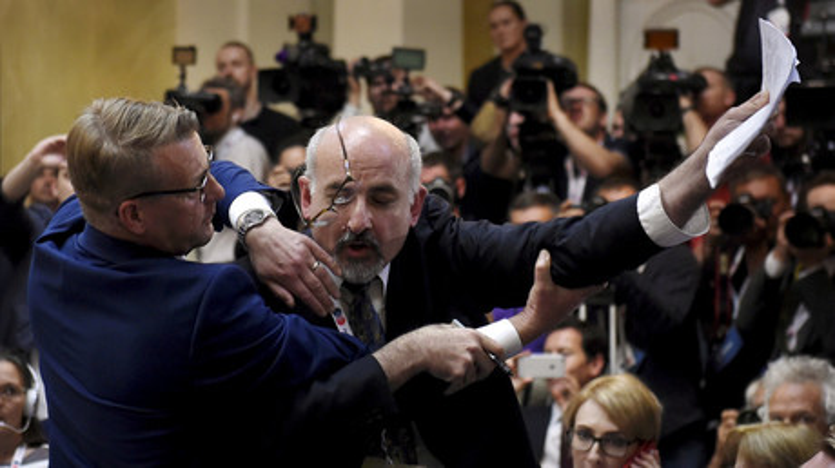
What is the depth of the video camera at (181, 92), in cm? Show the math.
Endpoints: (174, 45), (209, 116)
True size ~ 34.6 cm
Size in pixels = sqrt((209 - 174)**2 + (116 - 45)**2) = 79 px
Focal length ~ 1610 px
Depth = focal length * true size / size in pixels = 1610 * 34.6 / 79 = 705.1 cm
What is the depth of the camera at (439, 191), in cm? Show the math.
Endpoints: (424, 183), (455, 200)
True size ~ 13.0 cm
Size in pixels = sqrt((455 - 424)**2 + (200 - 183)**2) = 35 px
Depth = focal length * true size / size in pixels = 1610 * 13.0 / 35 = 598.0 cm
